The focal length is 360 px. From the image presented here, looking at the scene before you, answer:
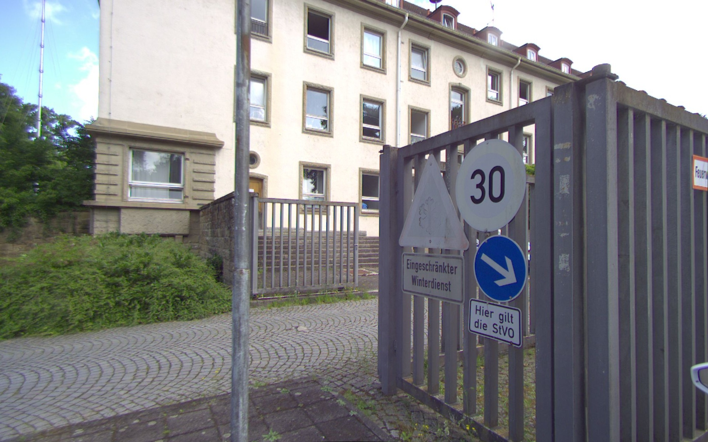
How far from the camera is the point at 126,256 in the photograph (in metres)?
7.30

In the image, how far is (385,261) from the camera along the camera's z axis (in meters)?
3.31

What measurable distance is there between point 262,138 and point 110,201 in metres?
5.99

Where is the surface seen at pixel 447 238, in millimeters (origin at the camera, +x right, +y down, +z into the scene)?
(665, 107, 2648)

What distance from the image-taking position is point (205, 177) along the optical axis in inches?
557

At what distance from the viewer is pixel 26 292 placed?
6.08m

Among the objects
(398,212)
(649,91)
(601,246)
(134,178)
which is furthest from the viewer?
(134,178)

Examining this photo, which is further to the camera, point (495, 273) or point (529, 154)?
point (495, 273)

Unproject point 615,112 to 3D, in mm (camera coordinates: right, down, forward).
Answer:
(1395, -575, 1956)

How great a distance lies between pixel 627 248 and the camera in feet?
6.35

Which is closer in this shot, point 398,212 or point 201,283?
point 398,212

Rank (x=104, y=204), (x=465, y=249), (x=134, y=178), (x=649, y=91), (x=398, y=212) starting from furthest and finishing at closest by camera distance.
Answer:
1. (x=134, y=178)
2. (x=104, y=204)
3. (x=465, y=249)
4. (x=398, y=212)
5. (x=649, y=91)

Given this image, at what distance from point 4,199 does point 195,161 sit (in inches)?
273

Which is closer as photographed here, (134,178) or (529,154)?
(529,154)

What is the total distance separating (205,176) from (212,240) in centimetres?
468

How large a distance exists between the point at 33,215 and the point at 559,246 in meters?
18.3

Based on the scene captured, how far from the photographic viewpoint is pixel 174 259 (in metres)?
7.64

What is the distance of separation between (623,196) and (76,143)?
70.3 feet

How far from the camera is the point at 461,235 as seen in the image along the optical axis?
8.44 ft

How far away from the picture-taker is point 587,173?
1.85 m

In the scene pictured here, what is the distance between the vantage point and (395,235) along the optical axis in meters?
3.28

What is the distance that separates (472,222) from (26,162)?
63.6 ft

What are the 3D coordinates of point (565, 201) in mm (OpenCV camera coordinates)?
(1095, -114, 1907)
